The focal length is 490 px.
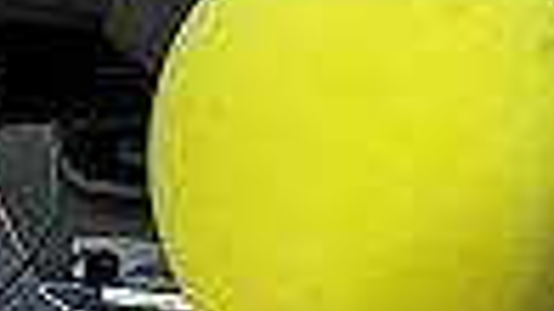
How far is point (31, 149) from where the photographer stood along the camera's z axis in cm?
48.0

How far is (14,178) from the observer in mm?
491

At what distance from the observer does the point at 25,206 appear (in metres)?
0.494

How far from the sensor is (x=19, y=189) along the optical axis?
0.492 meters

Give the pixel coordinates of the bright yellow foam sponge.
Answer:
(392,172)
